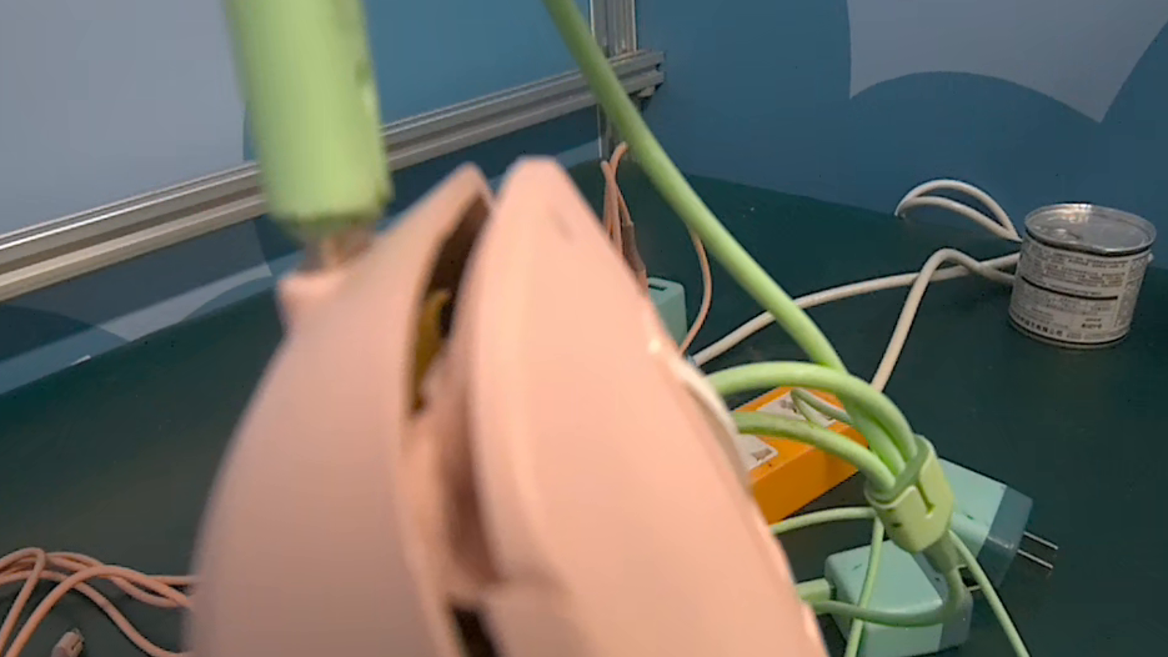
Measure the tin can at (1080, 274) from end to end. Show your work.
True size ≈ 8.4 cm
Edges: (1067, 345), (1094, 205)
Size in pixels = sqrt((1094 - 1067)^2 + (345 - 205)^2) = 143 px
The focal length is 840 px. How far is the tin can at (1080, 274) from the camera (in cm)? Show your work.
Distance from the camera = focal length * true size / size in pixels = 840 * 8.4 / 143 = 49.3 cm
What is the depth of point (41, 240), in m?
0.500
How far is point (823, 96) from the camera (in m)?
0.751
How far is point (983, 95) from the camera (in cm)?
67.5
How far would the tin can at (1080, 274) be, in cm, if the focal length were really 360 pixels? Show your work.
Distance from the camera = focal length * true size / size in pixels = 360 * 8.4 / 143 = 21.1 cm
